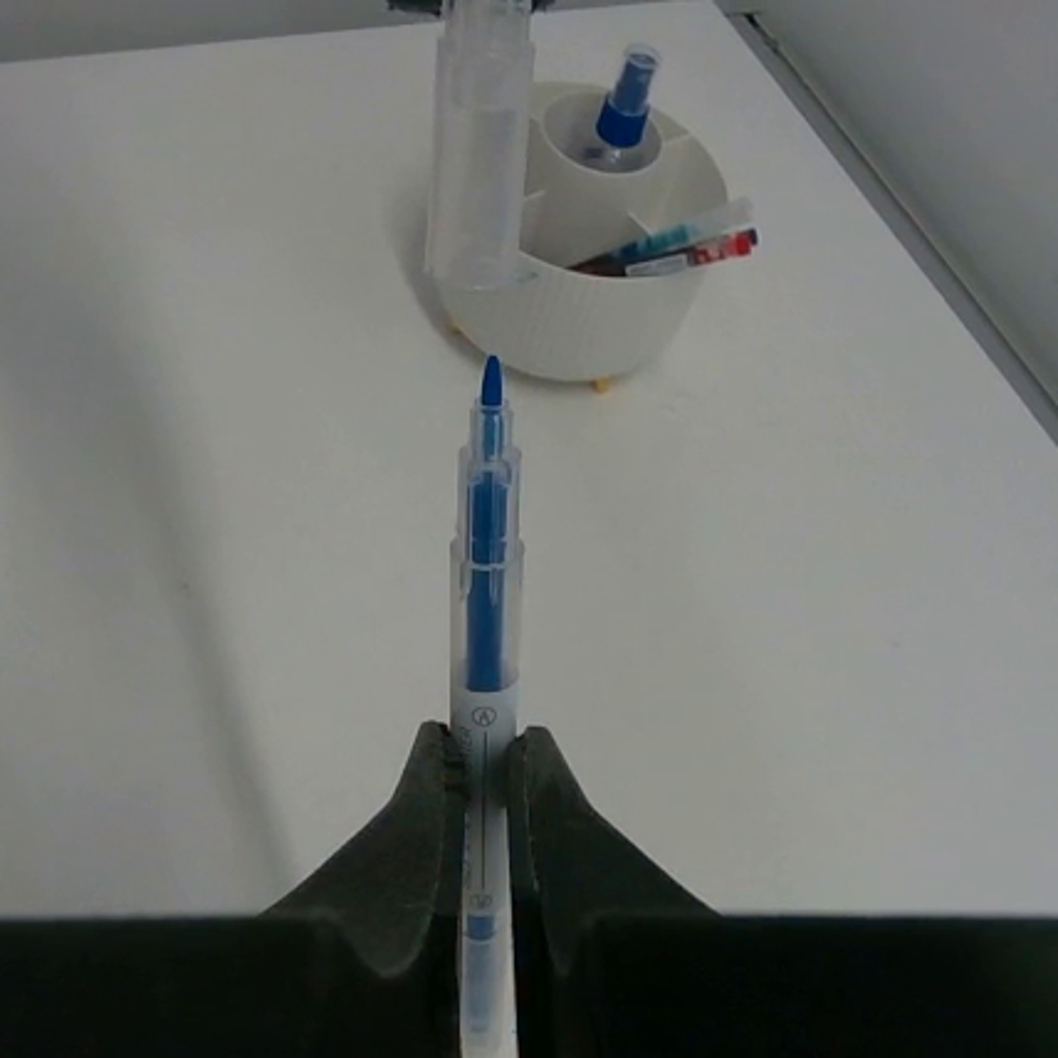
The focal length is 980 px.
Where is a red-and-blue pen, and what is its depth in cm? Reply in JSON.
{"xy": [683, 245], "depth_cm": 45.1}
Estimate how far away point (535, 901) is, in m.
0.082
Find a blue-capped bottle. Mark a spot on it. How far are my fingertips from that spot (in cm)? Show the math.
Where the fingertips would meet: pixel (488, 752), depth ≈ 14.9 cm
Blue-capped bottle: pixel (626, 107), depth ≈ 44.3 cm
Ahead = object depth - fingertip depth = 44.3 - 14.9 = 29.4 cm
Right of the fingertips ≈ 5.9 cm
Down from the fingertips ≈ -24.9 cm
Distance = √(ahead² + right² + down²) = √(29.4² + 5.9² + (-24.9)²) = 39.0 cm
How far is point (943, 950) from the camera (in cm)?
3.4
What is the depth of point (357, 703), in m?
0.431
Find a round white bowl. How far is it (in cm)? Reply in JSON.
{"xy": [540, 310], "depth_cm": 47.0}
